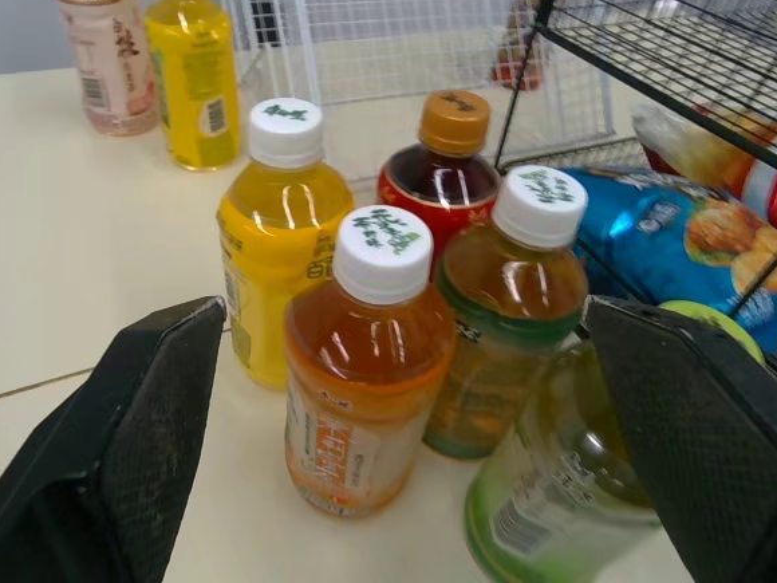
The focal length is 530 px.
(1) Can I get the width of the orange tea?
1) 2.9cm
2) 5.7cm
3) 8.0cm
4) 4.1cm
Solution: 2)
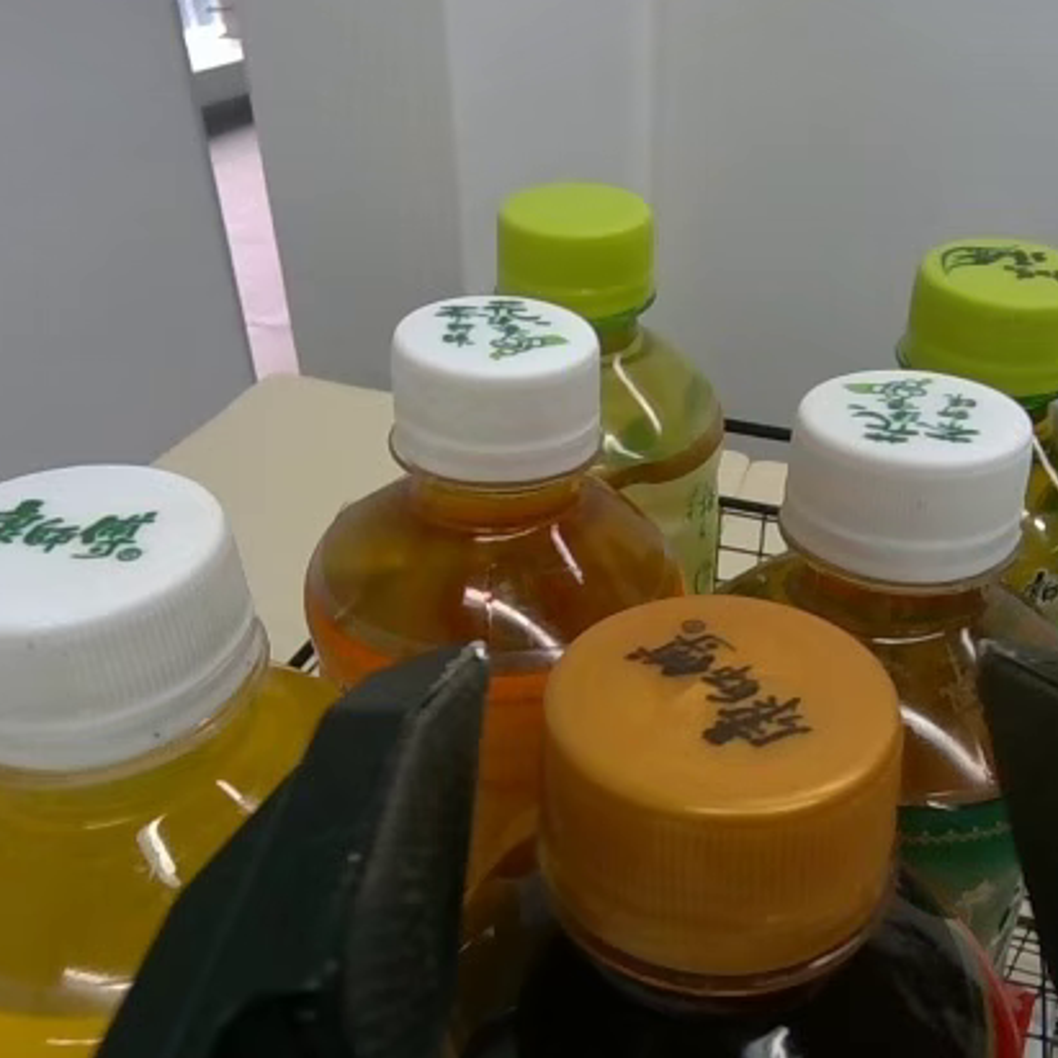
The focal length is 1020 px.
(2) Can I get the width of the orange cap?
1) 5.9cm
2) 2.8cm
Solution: 2)
